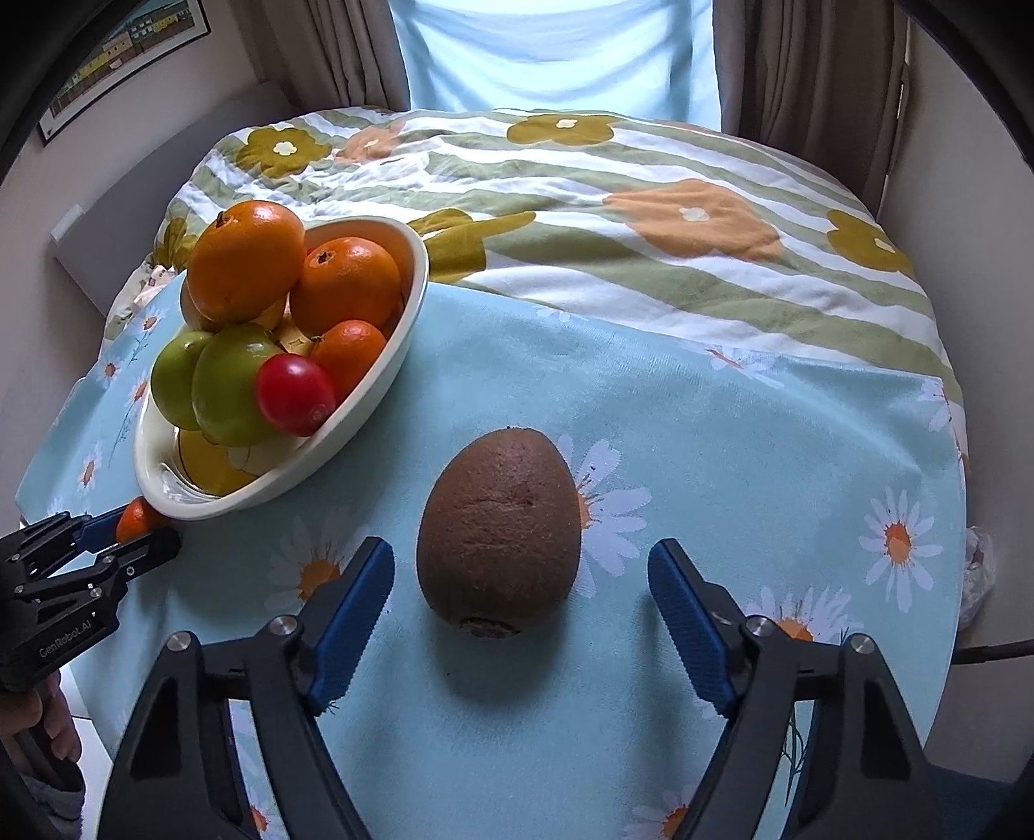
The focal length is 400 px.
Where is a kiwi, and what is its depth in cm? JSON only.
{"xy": [499, 534], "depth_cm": 10.2}
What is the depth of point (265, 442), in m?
0.164
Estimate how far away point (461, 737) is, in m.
0.104
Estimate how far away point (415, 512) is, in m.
0.145
